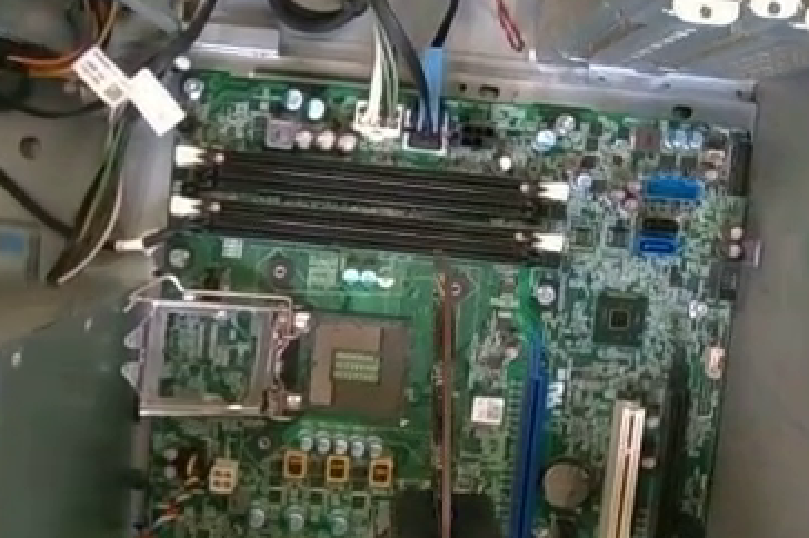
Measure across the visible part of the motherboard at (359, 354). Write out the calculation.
Real size ≈ 24.4 cm
Endpoints: (148, 336), (721, 385)
Apparent size = √((721 − 148)² + (385 − 336)²) = 575 px
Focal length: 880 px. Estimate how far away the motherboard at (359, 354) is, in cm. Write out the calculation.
Distance from the camera = focal length × real size ÷ apparent size = 880 × 24.4 ÷ 575 = 37.3 cm
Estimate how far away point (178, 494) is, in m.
0.381
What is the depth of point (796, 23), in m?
0.233
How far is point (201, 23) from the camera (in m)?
0.325
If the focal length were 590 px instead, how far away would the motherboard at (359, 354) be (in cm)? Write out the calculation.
Distance from the camera = focal length × real size ÷ apparent size = 590 × 24.4 ÷ 575 = 25.0 cm
